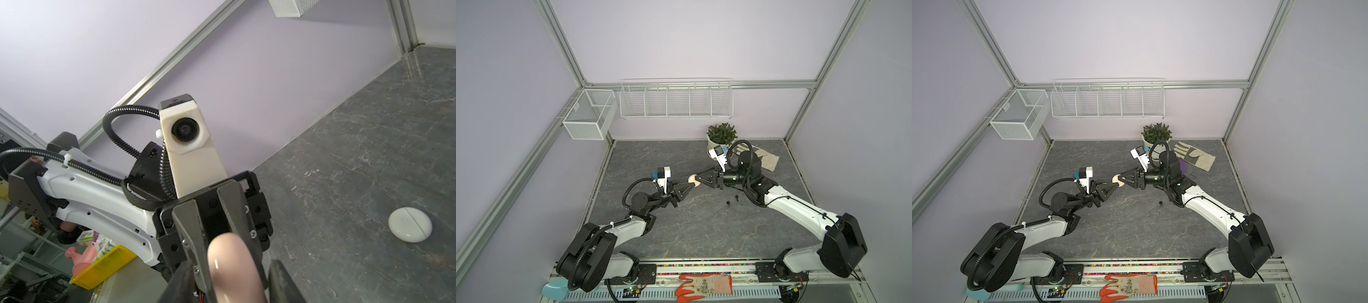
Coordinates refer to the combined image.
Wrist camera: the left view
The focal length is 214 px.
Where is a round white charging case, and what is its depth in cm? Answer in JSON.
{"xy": [410, 225], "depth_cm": 30.7}
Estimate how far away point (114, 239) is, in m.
0.389
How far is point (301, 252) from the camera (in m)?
0.403
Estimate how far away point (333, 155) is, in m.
0.515
